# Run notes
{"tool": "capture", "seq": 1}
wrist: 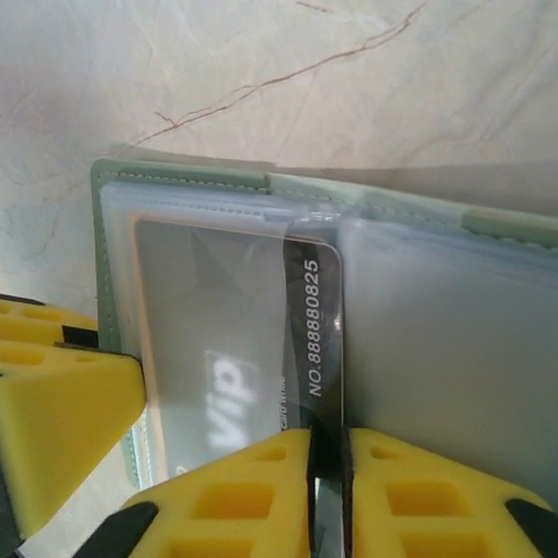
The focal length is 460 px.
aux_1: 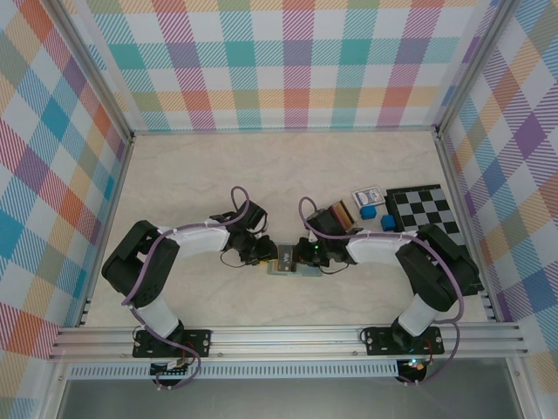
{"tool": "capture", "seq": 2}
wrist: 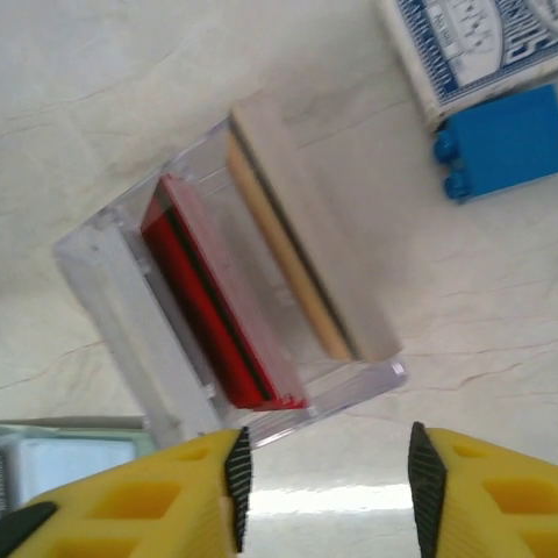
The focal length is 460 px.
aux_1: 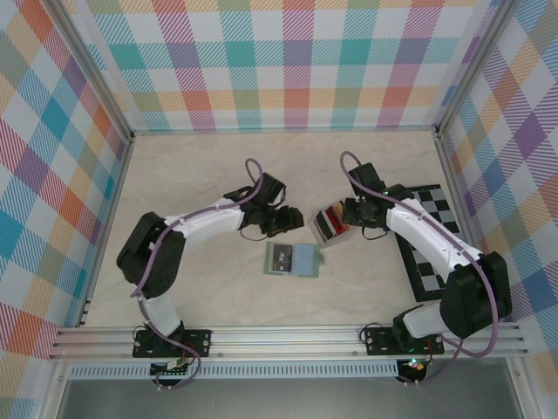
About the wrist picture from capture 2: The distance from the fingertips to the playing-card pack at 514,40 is 170 mm.
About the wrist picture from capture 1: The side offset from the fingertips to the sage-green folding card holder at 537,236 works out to 29 mm right.
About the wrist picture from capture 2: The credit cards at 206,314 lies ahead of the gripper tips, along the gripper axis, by 73 mm.
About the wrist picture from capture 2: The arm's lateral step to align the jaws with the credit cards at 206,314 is 43 mm left.
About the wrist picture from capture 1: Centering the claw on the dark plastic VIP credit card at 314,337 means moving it 3 mm left and 24 mm up.
